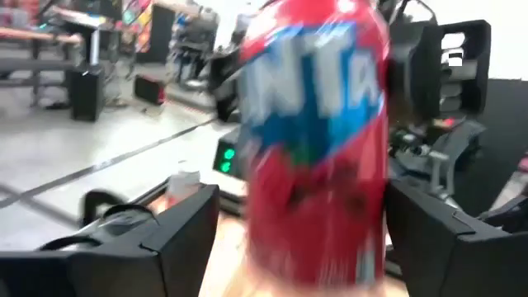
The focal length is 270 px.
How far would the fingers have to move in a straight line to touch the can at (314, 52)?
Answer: Around 57 mm
